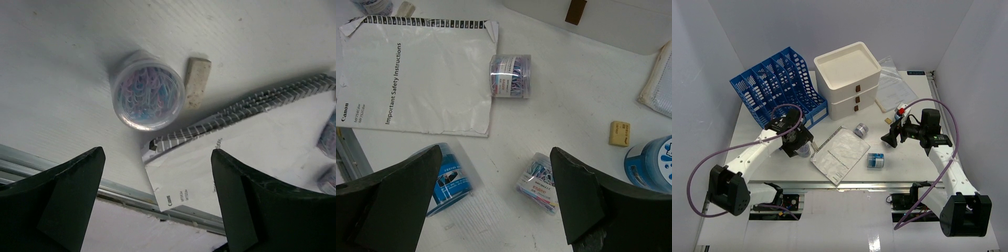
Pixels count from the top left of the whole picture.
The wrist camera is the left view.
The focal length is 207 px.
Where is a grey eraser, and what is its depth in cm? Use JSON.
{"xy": [198, 81], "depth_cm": 21.0}
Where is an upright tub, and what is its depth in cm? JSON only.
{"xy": [148, 90], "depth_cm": 16.9}
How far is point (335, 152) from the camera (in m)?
0.286
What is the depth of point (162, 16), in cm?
17.7
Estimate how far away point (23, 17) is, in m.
0.156
